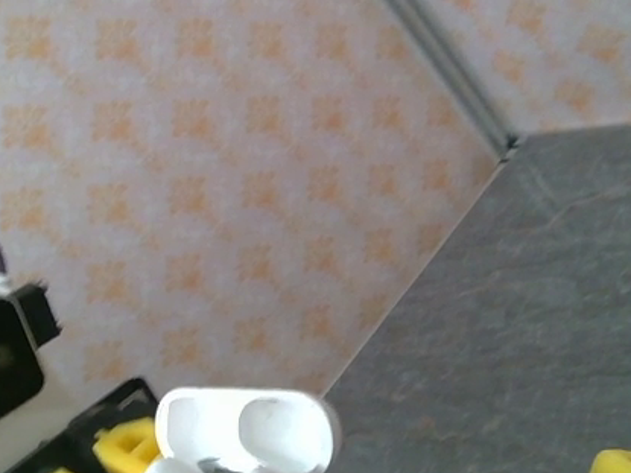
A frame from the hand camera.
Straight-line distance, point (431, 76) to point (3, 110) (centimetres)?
57.4 centimetres.
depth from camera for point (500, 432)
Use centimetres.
52.4 centimetres.
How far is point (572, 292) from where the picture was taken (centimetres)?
58.7 centimetres.
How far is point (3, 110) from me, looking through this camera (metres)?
0.633 metres.
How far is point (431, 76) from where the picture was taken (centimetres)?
88.4 centimetres.
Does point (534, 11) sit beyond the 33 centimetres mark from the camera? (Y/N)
Y.
